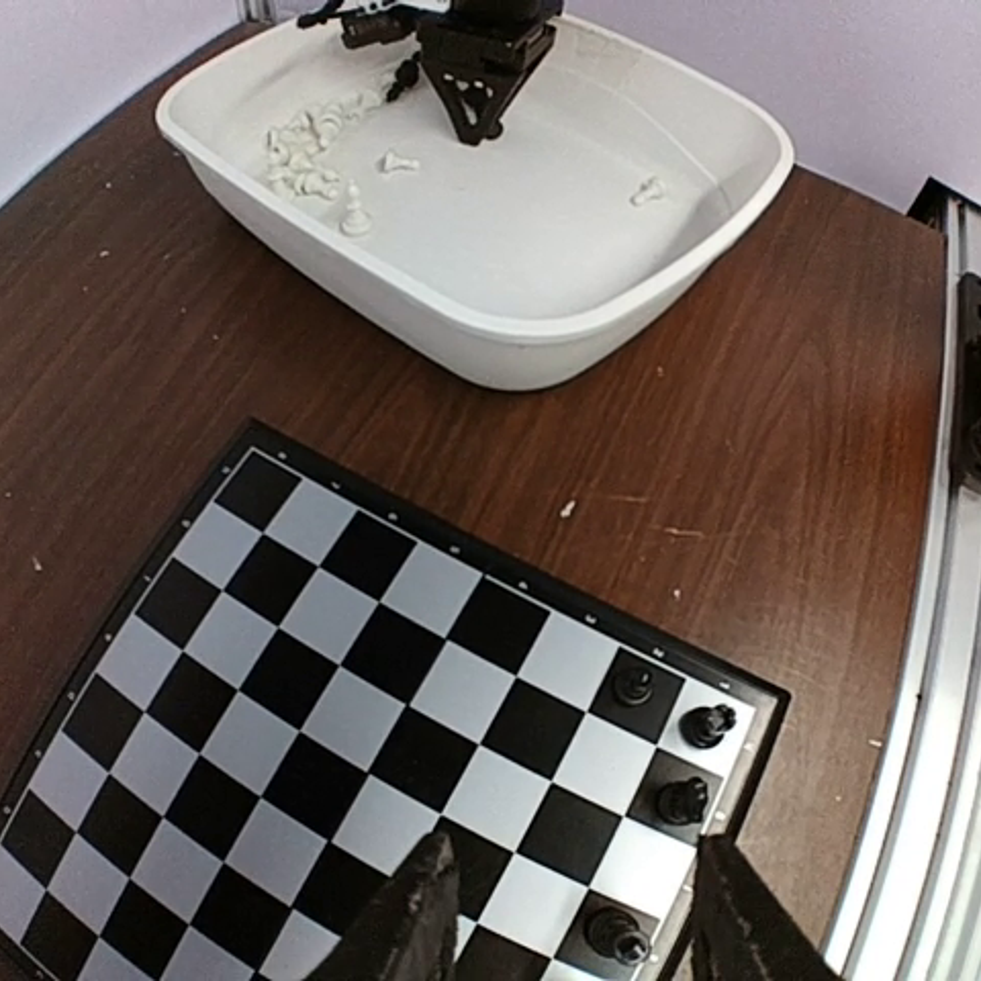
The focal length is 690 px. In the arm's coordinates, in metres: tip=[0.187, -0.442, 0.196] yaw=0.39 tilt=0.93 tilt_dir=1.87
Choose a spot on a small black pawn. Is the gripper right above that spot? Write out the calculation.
Small black pawn: at (704, 726)
Spot straight below the gripper: (525, 860)
Gap right in the picture ≈ 0.068 m
Gap up in the picture ≈ 0.052 m
Picture right, in the arm's axes = (cos(yaw), sin(yaw)) = (cos(0.39), sin(0.39)) = (0.925, 0.380)
Picture up, in the arm's axes = (-sin(yaw), cos(yaw)) = (-0.380, 0.925)
Move = gap right * picture right + gap up * picture up = 0.068 * (0.925, 0.380) + 0.052 * (-0.380, 0.925) = (0.043, 0.074) m
Target = tip + move = (0.187, -0.442) + (0.043, 0.074) = (0.230, -0.368) m
Length of the move = sqrt(0.043^2 + 0.074^2) = 0.086 m
Lined up (within 0.02 m)? 0.086 >= 0.02, so no
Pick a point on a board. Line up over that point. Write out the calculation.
Board: at (328, 679)
Spot straight below the gripper: (525, 860)
Gap right in the picture ≈ -0.081 m
Gap up in the picture ≈ 0.067 m
Picture right, in the arm's axes = (cos(yaw), sin(yaw)) = (cos(0.39), sin(0.39)) = (0.925, 0.380)
Picture up, in the arm's axes = (-sin(yaw), cos(yaw)) = (-0.380, 0.925)
Move = gap right * picture right + gap up * picture up = -0.081 * (0.925, 0.380) + 0.067 * (-0.380, 0.925) = (-0.100, 0.031) m
Target = tip + move = (0.187, -0.442) + (-0.100, 0.031) = (0.087, -0.411) m
Length of the move = sqrt((-0.100)^2 + 0.031^2) = 0.105 m
Lined up before moving (within 0.02 m)? 0.105 >= 0.02, so no
